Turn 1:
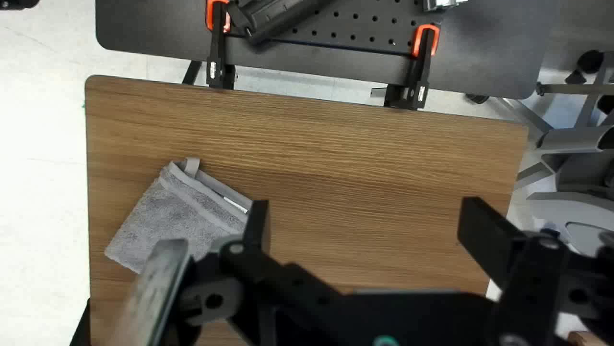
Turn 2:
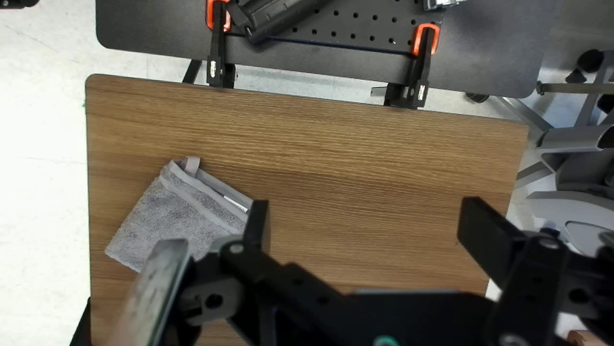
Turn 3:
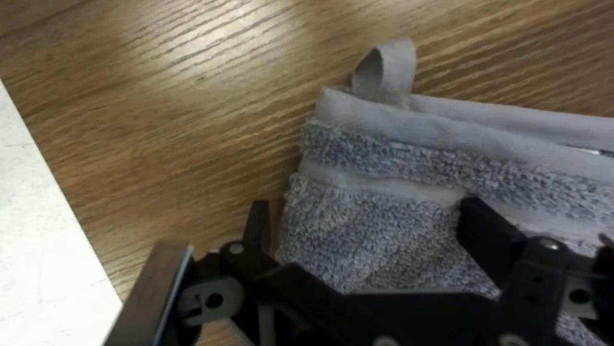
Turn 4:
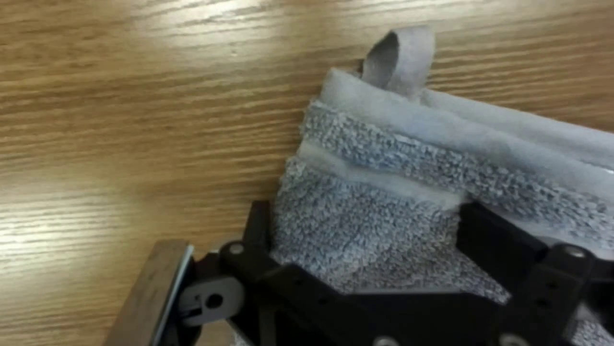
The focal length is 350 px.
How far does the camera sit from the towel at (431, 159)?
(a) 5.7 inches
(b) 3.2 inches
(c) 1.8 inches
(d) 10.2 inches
(a) 5.7 inches
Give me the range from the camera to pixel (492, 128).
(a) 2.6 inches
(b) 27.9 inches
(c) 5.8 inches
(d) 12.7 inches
(c) 5.8 inches
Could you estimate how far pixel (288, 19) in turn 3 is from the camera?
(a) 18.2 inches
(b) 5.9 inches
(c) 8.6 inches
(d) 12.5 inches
(b) 5.9 inches
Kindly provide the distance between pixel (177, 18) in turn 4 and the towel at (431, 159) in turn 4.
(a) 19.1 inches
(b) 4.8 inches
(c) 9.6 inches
(b) 4.8 inches
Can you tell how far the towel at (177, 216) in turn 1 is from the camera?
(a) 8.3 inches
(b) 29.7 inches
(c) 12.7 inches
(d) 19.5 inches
(d) 19.5 inches
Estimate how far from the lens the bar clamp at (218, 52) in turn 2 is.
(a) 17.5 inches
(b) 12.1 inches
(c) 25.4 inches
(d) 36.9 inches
(a) 17.5 inches
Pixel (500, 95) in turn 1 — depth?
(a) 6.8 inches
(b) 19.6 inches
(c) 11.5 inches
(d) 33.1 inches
(b) 19.6 inches
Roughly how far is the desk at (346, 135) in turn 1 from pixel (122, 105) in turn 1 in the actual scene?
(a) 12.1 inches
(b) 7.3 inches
(a) 12.1 inches
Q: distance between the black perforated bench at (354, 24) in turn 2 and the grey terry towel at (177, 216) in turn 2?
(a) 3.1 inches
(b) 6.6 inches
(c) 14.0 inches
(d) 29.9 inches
(c) 14.0 inches
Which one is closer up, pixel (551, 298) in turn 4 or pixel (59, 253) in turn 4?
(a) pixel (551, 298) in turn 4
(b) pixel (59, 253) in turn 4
(a) pixel (551, 298) in turn 4
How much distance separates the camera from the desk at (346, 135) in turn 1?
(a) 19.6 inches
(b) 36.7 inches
(a) 19.6 inches
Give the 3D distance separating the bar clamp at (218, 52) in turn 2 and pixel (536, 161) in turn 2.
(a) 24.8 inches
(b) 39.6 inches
(b) 39.6 inches
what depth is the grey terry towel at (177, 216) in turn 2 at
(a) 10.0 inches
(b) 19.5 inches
(b) 19.5 inches
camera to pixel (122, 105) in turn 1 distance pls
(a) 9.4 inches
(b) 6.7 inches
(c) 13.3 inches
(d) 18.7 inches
(d) 18.7 inches
